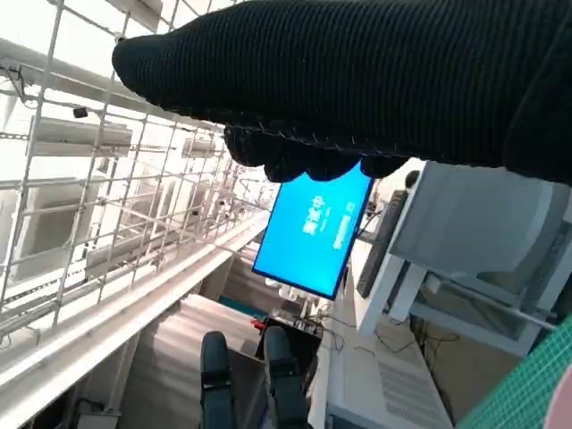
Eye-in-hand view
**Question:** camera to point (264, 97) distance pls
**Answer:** 0.063m

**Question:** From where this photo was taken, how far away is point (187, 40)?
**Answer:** 0.068m

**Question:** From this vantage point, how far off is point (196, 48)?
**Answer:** 0.066m

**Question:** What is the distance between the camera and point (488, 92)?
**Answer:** 0.050m

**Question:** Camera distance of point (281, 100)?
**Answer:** 0.062m

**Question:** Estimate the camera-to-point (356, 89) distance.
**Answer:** 0.057m

